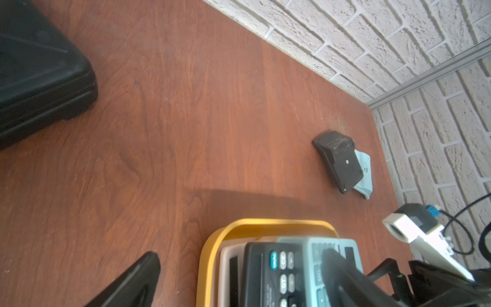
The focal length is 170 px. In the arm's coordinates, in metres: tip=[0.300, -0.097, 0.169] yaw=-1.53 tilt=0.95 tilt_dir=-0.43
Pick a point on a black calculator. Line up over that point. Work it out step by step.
Black calculator: pixel (273, 272)
Where the gripper would land: (175, 237)
Gap right in the image: about 0.081 m
Gap up in the image: about -0.029 m
Image right, in the arm's axes = (cos(yaw), sin(yaw)) = (cos(-1.53), sin(-1.53)) = (0.041, -0.999)
Image up, in the arm's axes = (-sin(yaw), cos(yaw)) = (0.999, 0.041)
Move = gap right * image right + gap up * image up = 0.081 * (0.041, -0.999) + (-0.029) * (0.999, 0.041) = (-0.026, -0.082) m
Target = tip + move = (0.300, -0.097) + (-0.026, -0.082) = (0.274, -0.179) m
Distance to move = sqrt((-0.026)^2 + (-0.082)^2) = 0.086 m
Already lined up (within 0.02 m)? 0.086 >= 0.02, so no
